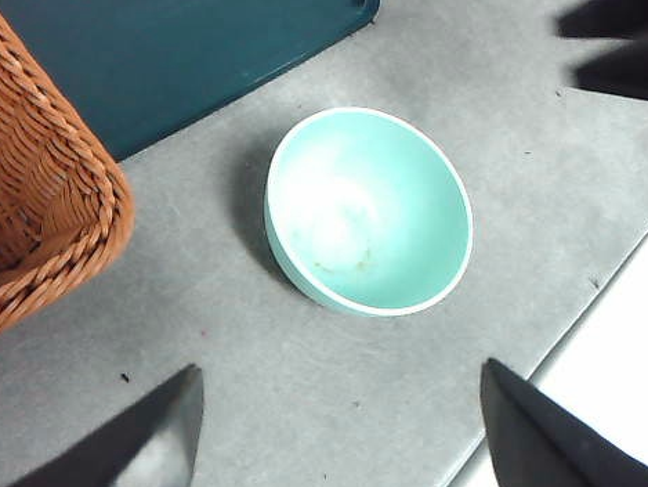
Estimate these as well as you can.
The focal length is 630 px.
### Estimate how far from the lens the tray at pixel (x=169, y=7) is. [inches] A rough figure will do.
The depth is 16 in.

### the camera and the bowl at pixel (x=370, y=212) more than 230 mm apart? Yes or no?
Yes

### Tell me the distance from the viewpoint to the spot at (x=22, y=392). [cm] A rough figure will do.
It's about 30 cm away.

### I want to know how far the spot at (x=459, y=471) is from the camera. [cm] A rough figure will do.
It's roughly 36 cm from the lens.

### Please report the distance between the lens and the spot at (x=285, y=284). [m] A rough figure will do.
0.36 m.

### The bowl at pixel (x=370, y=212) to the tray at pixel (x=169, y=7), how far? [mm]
Somewhere around 181 mm.

